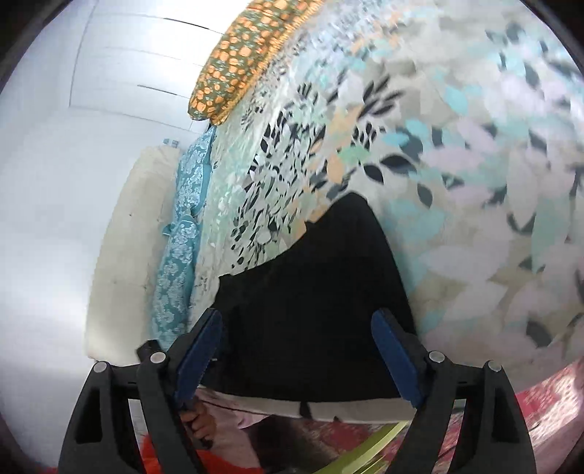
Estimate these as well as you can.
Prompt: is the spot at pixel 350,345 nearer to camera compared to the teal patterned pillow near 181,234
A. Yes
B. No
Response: A.

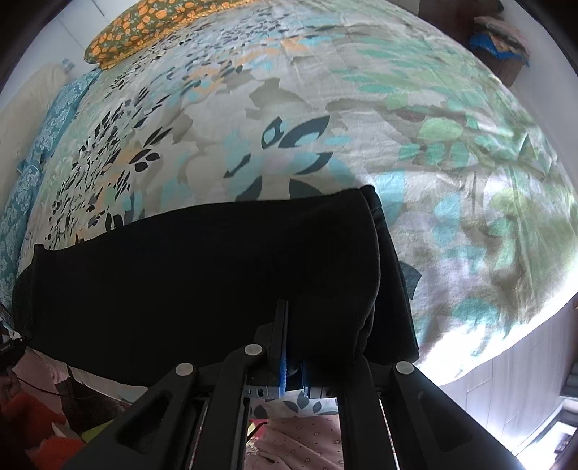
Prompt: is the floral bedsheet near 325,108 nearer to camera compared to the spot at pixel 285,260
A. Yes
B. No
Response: B.

